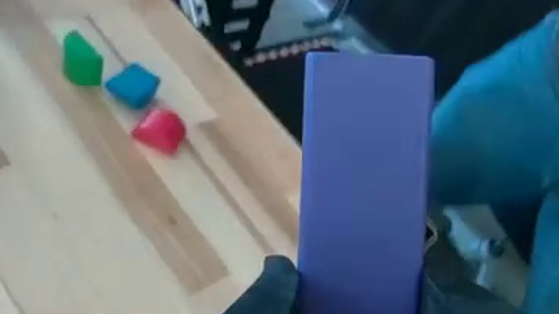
For a two-finger grasp, how wide is the blue half-round block at x=134, y=84?

Maybe 3.6 cm.

How far away does the purple bar sit from the point where this was shot?

Close to 9.7 cm.

need distance the blue half-round block at x=134, y=84 to the purple bar at x=369, y=90

Just about 36.9 cm.

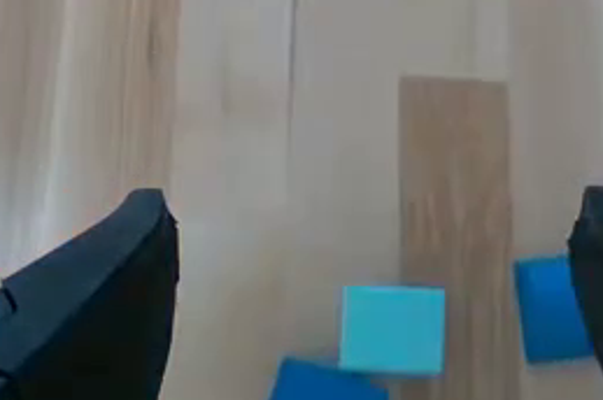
For a two-finger grasp, how wide is the light teal block at x=392, y=312?

Maybe 3.5 cm.

How far away does the light teal block at x=392, y=312 sit from the point where this was shot?

Close to 26.3 cm.

